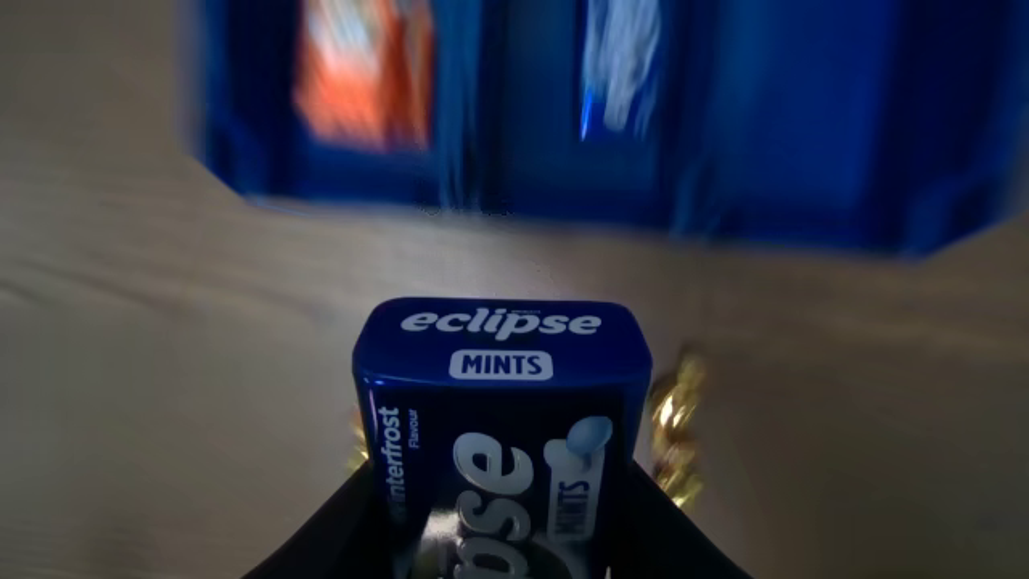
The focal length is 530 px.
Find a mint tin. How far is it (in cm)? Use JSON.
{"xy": [500, 386], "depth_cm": 6.2}
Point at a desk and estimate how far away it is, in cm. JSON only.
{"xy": [131, 370], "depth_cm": 29.7}
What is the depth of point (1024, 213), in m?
0.267
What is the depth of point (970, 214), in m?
0.199
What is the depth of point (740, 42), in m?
0.258
